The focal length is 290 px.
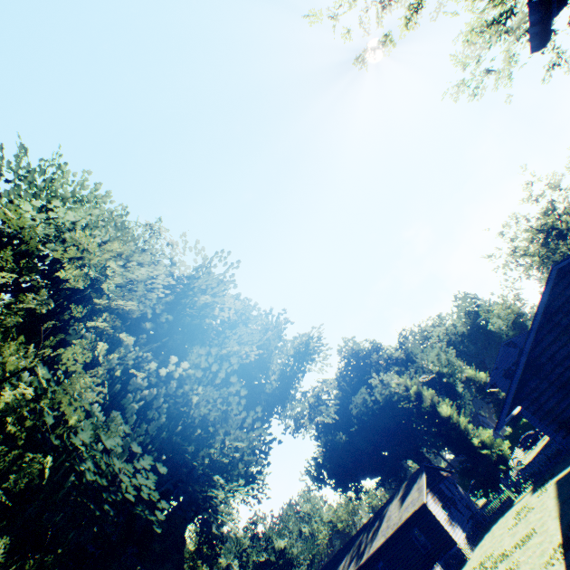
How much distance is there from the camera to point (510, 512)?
80.4 ft

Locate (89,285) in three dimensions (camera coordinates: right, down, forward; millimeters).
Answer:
(-10831, 8, 16087)

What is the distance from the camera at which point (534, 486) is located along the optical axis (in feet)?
82.8

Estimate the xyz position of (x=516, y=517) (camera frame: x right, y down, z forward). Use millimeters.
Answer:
(17846, 17886, 22247)

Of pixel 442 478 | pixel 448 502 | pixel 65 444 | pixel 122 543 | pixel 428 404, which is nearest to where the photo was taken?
pixel 65 444

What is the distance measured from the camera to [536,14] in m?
3.33

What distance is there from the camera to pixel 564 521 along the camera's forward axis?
15.0m

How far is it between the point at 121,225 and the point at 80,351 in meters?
14.6

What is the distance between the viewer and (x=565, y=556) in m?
12.1

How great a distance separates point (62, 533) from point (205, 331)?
15.7 metres

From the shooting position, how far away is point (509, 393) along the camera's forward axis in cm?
1116

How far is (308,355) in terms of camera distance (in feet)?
110

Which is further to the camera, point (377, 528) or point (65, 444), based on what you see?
point (377, 528)

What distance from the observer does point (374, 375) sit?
4480 centimetres

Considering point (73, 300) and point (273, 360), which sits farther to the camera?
point (273, 360)

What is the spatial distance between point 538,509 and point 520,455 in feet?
92.9

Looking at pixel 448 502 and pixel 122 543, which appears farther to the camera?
pixel 448 502

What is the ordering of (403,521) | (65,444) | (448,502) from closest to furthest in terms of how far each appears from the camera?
(65,444) → (403,521) → (448,502)

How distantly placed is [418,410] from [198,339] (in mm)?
28085

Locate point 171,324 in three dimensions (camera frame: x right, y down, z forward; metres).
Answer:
(-9.11, 3.14, 23.31)

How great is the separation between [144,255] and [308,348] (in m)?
20.6

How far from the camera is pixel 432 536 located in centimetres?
2505

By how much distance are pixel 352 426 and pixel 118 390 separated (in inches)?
1484
